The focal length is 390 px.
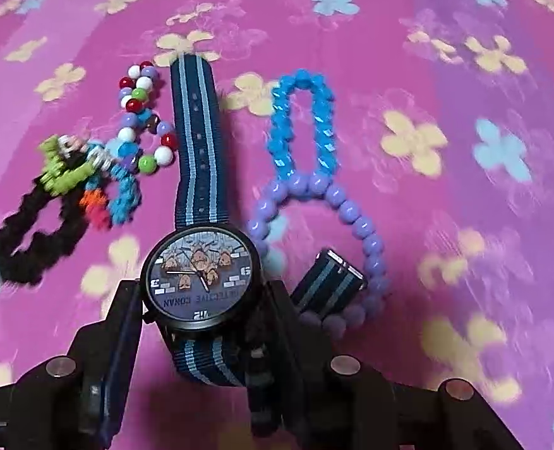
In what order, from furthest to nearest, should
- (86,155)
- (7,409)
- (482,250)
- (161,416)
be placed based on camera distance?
(86,155) → (482,250) → (161,416) → (7,409)

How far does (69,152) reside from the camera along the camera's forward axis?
18.4 centimetres

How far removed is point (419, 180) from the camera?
0.585 feet

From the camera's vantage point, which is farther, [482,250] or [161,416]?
[482,250]

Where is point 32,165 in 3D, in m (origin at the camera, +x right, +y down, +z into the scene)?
(-0.145, -0.034, 0.197)

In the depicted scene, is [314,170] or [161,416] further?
[314,170]

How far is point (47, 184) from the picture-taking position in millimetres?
173

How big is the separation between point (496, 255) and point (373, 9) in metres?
0.19

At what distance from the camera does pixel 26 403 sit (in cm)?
5.8

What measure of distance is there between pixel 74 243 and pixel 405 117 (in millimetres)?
183

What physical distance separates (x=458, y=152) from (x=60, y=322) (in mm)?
210

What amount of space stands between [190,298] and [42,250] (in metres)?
0.10

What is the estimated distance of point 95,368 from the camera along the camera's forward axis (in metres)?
0.07

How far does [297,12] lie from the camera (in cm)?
24.7

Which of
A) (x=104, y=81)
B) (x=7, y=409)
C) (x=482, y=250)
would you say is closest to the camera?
(x=7, y=409)

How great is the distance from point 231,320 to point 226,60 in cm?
17.6

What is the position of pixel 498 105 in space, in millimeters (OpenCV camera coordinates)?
(136, -66, 198)

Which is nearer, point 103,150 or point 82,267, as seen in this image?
point 82,267

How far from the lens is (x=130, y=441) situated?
130mm

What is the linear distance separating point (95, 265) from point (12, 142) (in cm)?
12.3

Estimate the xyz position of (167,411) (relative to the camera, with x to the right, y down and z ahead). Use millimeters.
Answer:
(-39, 74, 136)

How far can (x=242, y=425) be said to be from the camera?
0.13 metres

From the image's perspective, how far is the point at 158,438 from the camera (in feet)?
0.43
